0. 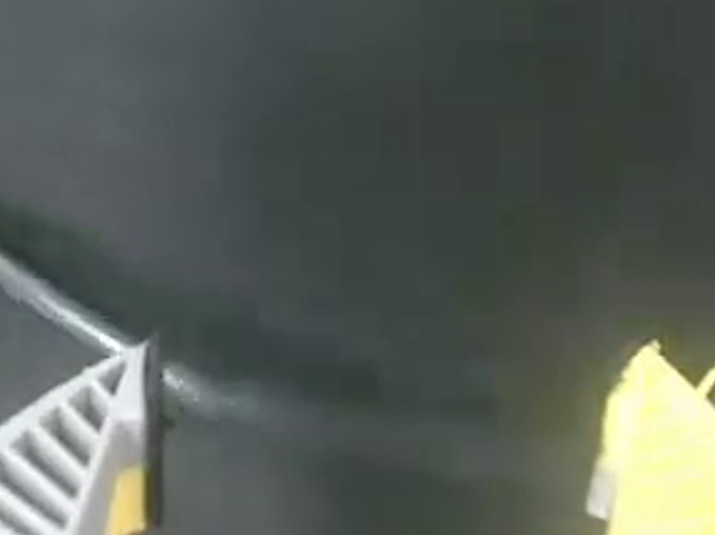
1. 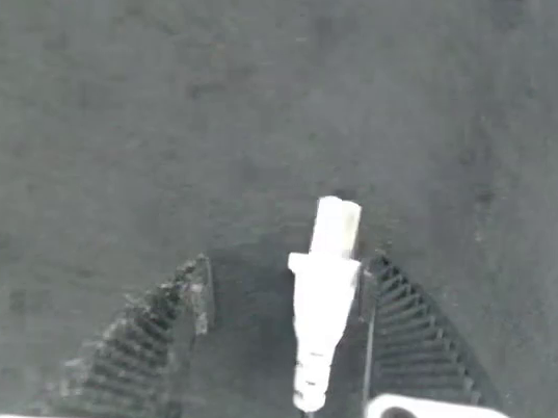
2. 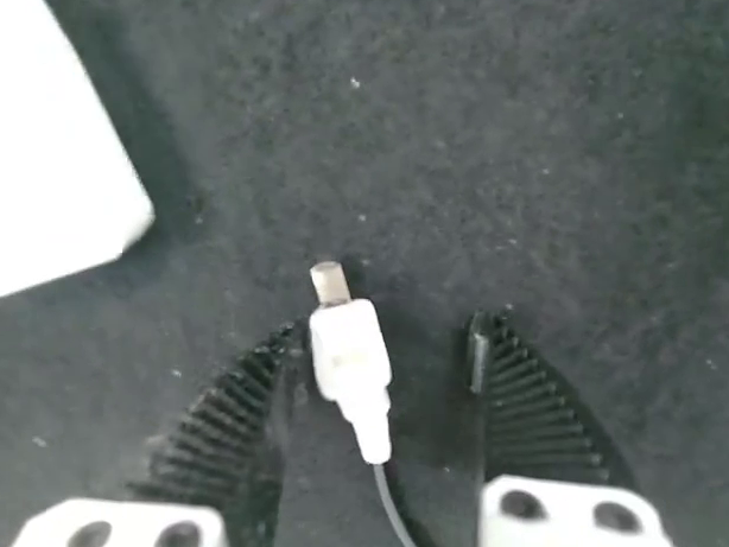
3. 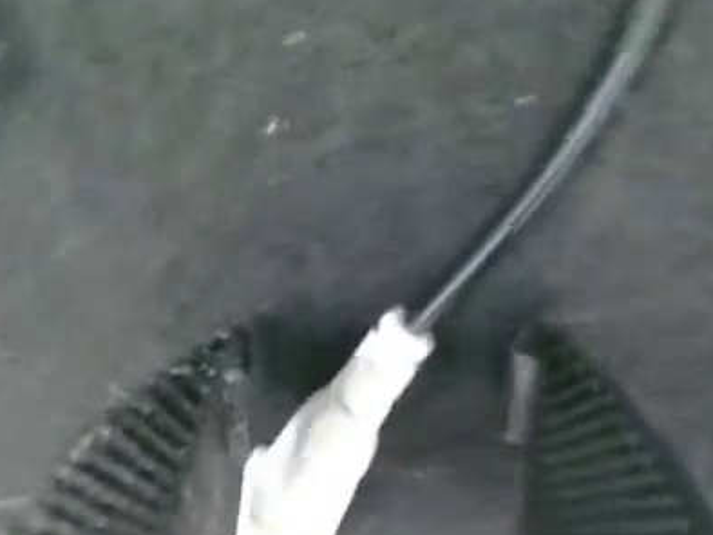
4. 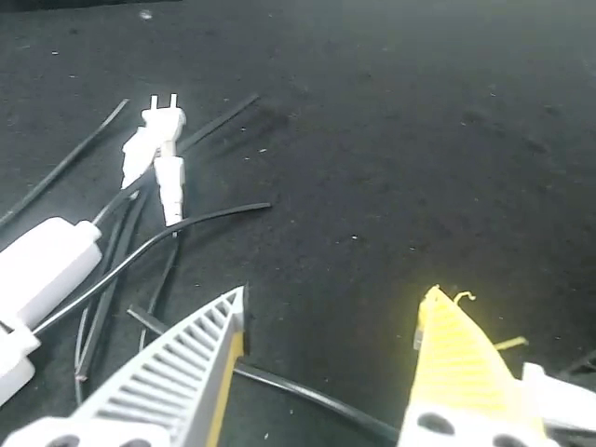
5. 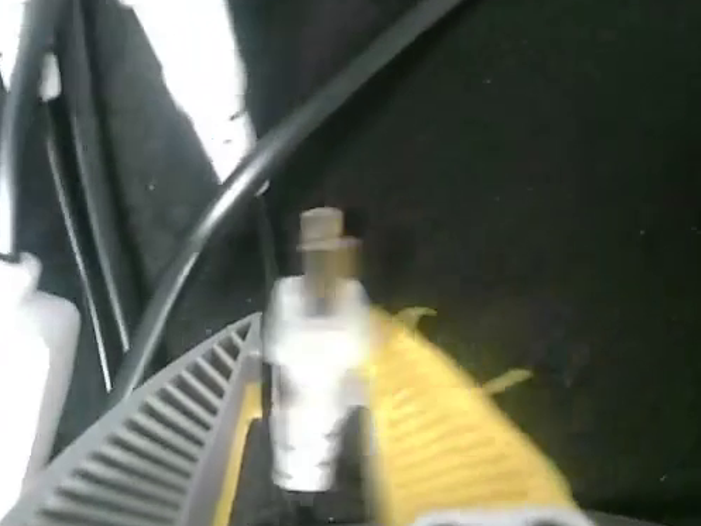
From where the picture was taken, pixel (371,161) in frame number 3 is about 107 millimetres away.
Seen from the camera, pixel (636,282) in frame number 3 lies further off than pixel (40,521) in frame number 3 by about 26 millimetres.
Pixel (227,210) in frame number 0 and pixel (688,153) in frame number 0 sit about 71 millimetres from each other.
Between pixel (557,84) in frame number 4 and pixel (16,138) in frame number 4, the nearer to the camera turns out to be pixel (16,138) in frame number 4.
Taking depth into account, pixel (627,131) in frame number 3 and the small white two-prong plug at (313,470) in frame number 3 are 62 millimetres apart.
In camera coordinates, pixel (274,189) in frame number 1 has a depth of 120 millimetres.
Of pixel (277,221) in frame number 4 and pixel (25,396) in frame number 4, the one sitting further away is pixel (277,221) in frame number 4.
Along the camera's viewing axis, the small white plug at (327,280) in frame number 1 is 116 millimetres out.
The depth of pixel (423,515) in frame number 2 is 147 millimetres.
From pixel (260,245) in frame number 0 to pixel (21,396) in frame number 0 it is 41 millimetres.
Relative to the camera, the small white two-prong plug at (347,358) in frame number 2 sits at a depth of 111 millimetres.
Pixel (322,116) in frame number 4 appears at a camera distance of 290 millimetres.
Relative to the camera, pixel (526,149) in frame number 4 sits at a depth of 281 millimetres.
